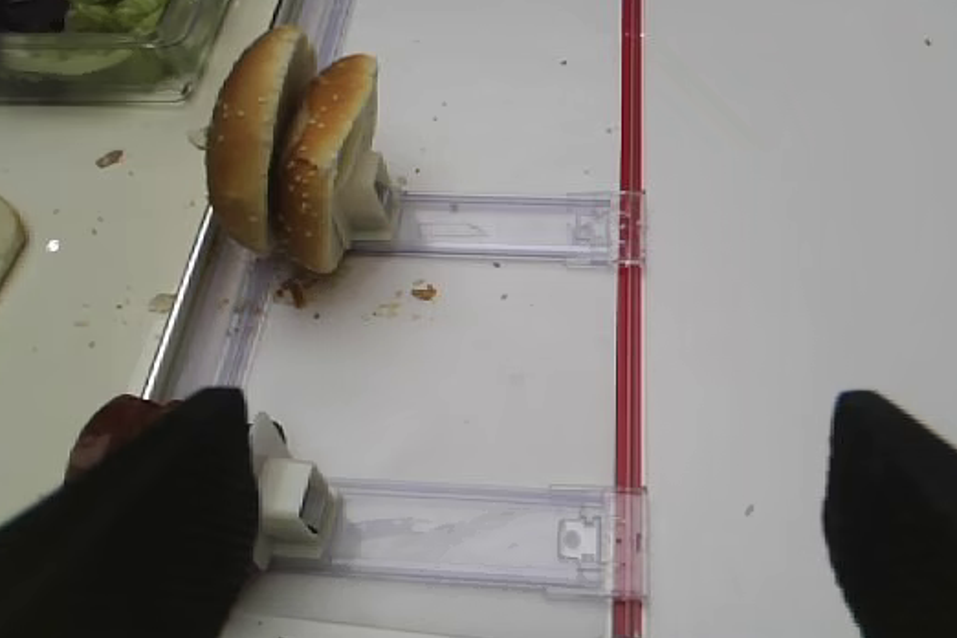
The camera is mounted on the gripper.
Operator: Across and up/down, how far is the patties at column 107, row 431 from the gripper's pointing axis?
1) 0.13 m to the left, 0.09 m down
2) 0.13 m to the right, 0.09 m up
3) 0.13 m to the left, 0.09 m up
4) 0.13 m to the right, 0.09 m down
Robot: 1
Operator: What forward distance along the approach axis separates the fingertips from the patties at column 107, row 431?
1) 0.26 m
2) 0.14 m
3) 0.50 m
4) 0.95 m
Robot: 2
